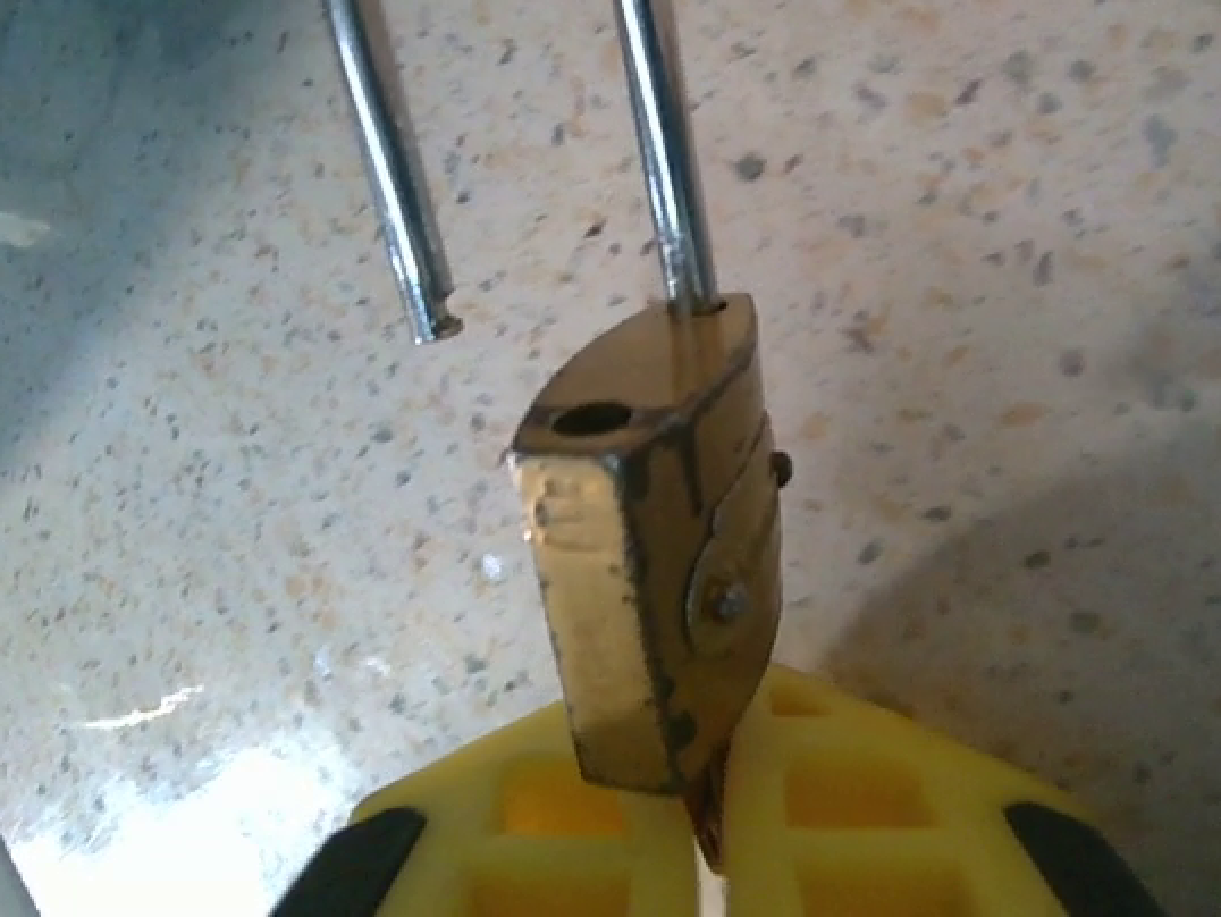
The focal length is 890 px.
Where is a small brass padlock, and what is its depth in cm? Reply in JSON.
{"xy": [652, 473], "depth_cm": 5.6}
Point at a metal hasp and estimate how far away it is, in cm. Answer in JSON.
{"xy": [380, 76], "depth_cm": 6.5}
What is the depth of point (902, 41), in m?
0.092
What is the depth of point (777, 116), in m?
0.100
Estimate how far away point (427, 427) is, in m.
0.129
